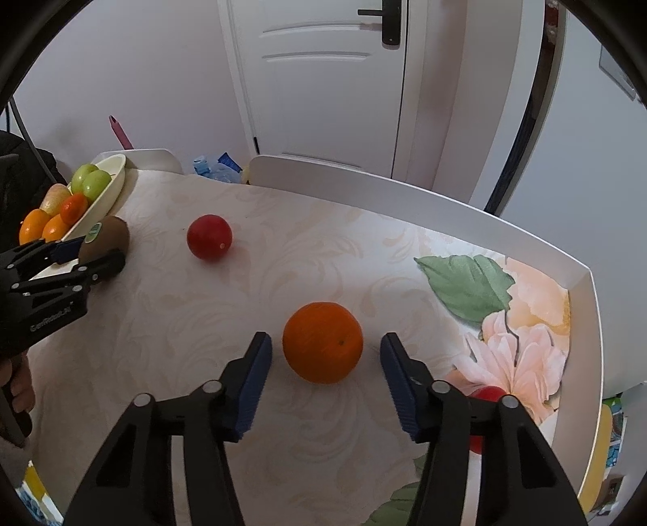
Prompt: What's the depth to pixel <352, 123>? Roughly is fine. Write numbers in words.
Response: nine hundred ten millimetres

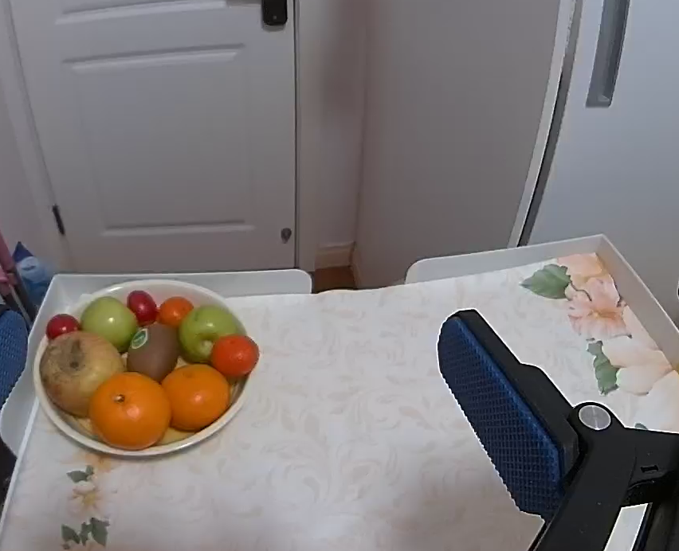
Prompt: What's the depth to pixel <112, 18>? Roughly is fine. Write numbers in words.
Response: nine hundred eighty-four millimetres

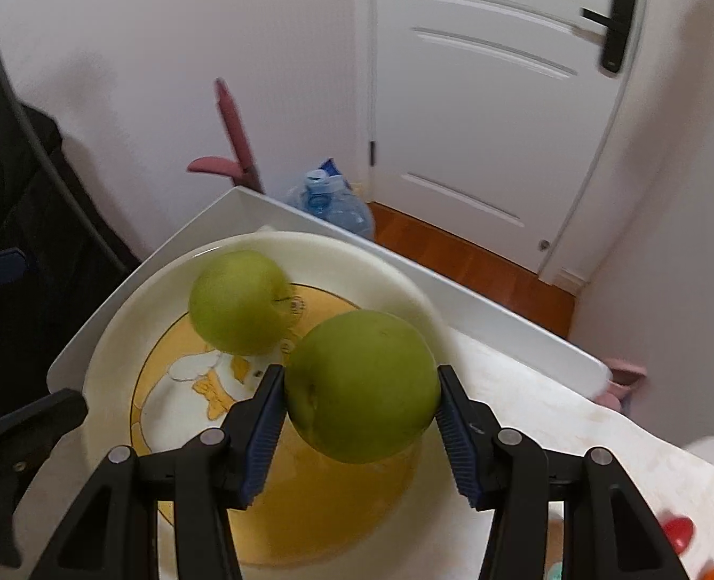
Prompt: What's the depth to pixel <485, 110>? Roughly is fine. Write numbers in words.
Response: eight hundred nine millimetres

